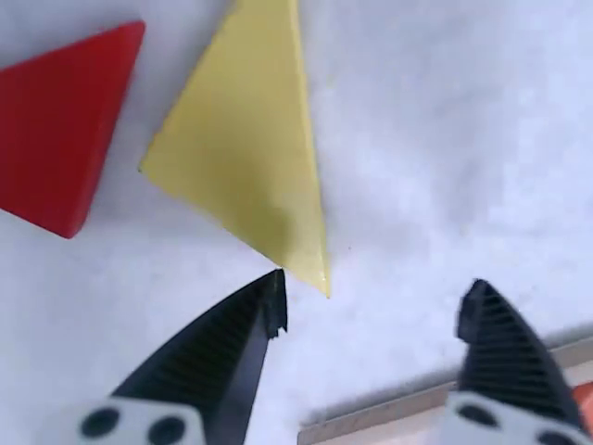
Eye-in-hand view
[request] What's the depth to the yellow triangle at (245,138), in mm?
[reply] 117 millimeters.
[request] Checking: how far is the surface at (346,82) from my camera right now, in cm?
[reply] 11.4 centimeters.
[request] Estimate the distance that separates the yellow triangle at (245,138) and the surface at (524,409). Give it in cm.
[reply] 9.0 centimeters.
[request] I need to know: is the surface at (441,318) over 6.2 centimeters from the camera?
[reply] Yep.
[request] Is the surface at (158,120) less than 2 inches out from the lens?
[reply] Nope.
